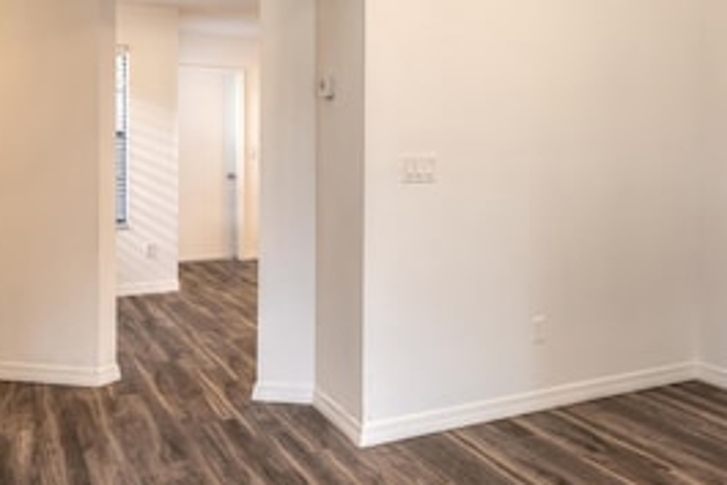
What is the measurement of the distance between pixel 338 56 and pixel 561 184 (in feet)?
3.87

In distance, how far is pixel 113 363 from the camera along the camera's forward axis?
4666 mm

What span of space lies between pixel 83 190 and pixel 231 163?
4.09 meters

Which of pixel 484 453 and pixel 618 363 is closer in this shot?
pixel 484 453

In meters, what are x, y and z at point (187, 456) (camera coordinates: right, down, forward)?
(-0.66, 0.83, 3.57)

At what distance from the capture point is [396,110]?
3.38 metres

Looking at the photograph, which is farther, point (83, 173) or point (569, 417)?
point (83, 173)

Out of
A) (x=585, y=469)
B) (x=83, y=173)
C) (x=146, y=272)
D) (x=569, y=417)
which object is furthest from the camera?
(x=146, y=272)

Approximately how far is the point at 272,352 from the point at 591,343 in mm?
1558

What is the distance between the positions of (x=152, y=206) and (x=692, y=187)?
183 inches

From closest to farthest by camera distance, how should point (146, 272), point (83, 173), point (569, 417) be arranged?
point (569, 417)
point (83, 173)
point (146, 272)

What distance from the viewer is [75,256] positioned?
4.58 m

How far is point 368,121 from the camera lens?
3363 mm

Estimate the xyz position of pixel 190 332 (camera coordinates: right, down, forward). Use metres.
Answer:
(-1.06, 0.55, 5.67)

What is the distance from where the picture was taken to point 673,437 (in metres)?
3.38

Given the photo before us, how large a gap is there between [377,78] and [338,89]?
1.08ft

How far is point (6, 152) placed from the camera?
4.67m

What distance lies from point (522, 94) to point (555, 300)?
992 mm

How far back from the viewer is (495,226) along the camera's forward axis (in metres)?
3.61

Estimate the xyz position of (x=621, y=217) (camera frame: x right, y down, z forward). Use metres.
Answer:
(1.28, -0.12, 3.83)

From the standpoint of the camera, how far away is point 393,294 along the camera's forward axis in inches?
138

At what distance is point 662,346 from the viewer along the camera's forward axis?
4032 mm
